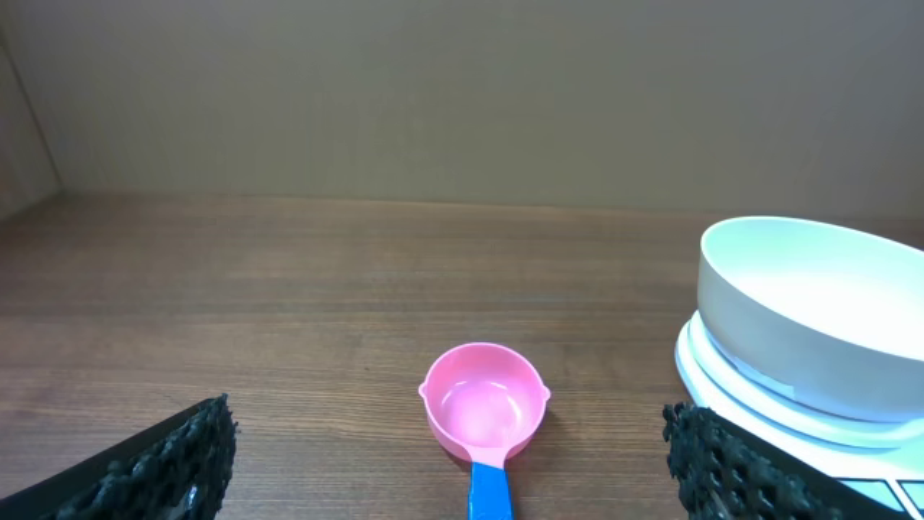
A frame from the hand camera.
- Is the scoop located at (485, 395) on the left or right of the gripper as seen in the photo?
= right
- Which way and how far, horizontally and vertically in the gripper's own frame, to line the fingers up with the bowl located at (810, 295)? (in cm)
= 26.3 right; 10.5 down
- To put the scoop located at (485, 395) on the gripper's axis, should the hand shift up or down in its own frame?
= down
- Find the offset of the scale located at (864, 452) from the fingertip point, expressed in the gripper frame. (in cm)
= 23.2 right; 14.5 down; 12.2 forward
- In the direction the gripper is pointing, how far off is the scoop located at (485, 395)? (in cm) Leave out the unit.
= 17.6
